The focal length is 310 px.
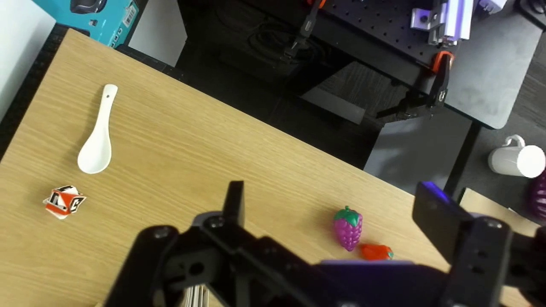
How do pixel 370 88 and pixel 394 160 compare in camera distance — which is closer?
pixel 394 160

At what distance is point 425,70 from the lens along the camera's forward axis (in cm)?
57.9

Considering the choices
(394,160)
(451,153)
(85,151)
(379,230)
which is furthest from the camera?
(394,160)

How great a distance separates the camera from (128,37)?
2.192 ft

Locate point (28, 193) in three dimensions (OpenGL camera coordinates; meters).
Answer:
(-0.365, -0.057, -0.469)

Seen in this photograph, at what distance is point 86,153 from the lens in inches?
18.32

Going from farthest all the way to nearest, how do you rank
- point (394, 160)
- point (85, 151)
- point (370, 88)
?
point (370, 88) → point (394, 160) → point (85, 151)

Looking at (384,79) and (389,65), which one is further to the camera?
(384,79)

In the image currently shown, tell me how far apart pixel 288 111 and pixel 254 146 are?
2.618 ft

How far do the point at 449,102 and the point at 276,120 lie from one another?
30.47 inches

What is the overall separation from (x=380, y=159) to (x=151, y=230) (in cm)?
121.8

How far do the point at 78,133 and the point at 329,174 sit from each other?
0.41m

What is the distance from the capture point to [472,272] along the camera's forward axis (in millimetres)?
83

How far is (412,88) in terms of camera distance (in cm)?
58.4

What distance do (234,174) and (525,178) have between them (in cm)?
78.3

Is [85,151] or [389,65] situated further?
[389,65]

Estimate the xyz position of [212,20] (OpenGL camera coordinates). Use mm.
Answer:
(-237, 532, -1231)

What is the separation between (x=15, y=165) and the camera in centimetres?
46.5

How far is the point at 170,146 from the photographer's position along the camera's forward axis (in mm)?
501

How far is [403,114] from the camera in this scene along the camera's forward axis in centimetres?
65.7

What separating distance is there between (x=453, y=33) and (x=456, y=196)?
17.21 inches

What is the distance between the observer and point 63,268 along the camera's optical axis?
1.574 ft

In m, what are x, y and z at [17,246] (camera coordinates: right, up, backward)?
(-0.381, -0.137, -0.468)
